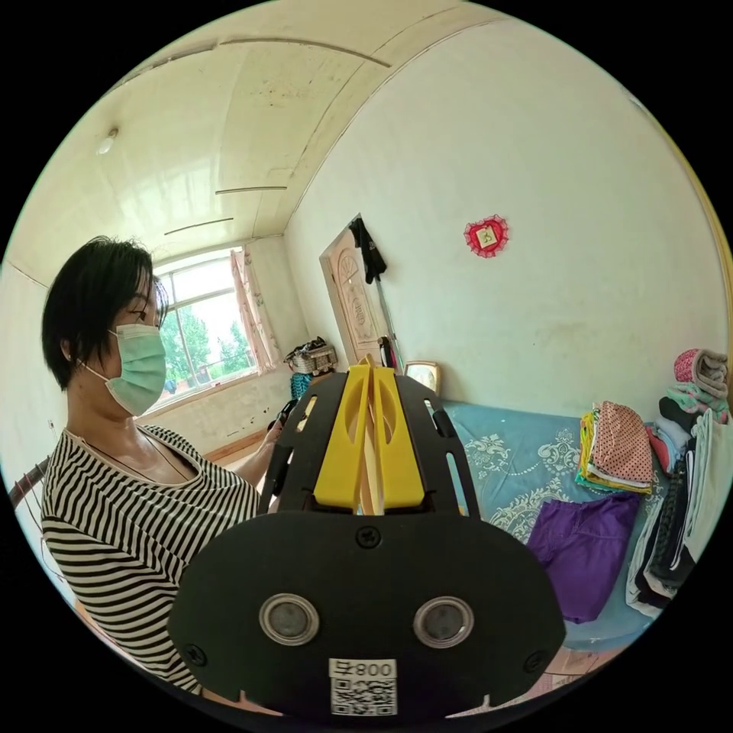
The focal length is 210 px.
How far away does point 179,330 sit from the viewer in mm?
2788

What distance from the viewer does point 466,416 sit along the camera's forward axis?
1450 mm

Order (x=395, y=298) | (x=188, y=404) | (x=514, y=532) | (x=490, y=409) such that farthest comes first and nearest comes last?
(x=188, y=404), (x=395, y=298), (x=490, y=409), (x=514, y=532)

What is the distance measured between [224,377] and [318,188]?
10.782 feet

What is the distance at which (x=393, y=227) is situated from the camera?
5.330 ft

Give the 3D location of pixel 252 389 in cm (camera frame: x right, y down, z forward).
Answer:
(-194.2, 25.4, 328.8)

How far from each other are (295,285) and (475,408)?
360.0cm

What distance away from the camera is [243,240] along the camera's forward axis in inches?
120.60

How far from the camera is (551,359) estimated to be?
1013 mm

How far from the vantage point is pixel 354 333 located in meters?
2.784

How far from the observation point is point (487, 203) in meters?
0.976

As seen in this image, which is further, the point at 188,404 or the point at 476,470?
the point at 188,404

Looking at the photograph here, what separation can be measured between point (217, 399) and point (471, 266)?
3.811m

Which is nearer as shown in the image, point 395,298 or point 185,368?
point 395,298

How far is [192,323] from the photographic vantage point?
2.915 metres

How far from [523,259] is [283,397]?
12.135ft

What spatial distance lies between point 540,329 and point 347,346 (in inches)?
93.21

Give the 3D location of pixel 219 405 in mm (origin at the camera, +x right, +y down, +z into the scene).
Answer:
(-2445, 514, 3008)

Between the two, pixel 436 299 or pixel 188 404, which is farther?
pixel 188 404

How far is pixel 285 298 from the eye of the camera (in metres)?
3.568

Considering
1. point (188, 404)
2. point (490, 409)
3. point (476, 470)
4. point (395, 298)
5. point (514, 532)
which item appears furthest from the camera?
point (188, 404)

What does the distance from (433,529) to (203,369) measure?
409.1 cm

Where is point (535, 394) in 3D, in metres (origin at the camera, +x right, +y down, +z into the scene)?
(1.121, 0.136, 1.156)
